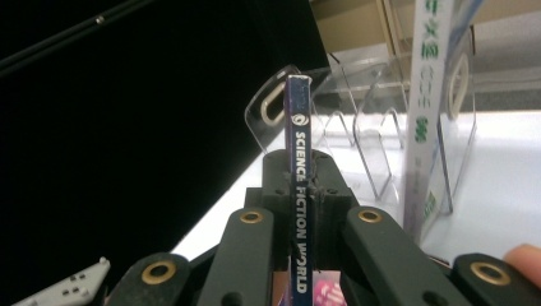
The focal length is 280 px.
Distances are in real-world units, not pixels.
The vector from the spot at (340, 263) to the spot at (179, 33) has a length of 1.3 m.
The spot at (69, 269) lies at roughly 1.0 m from the camera.
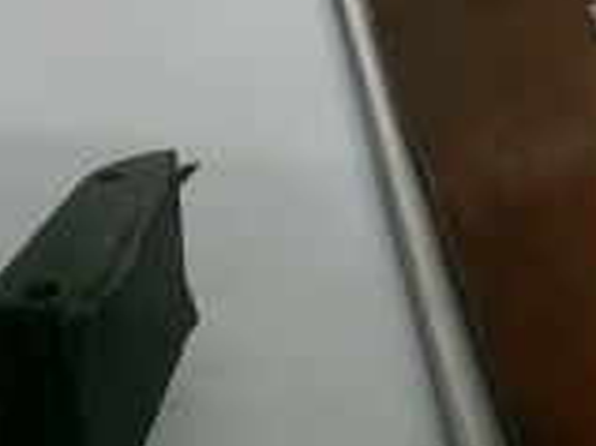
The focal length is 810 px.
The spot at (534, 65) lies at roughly 0.2 m from the camera.
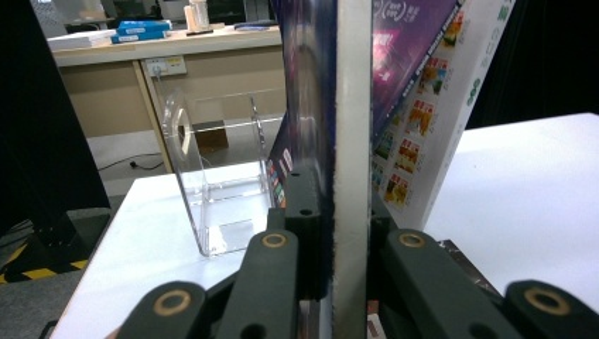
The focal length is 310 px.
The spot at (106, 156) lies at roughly 2.1 m from the camera.
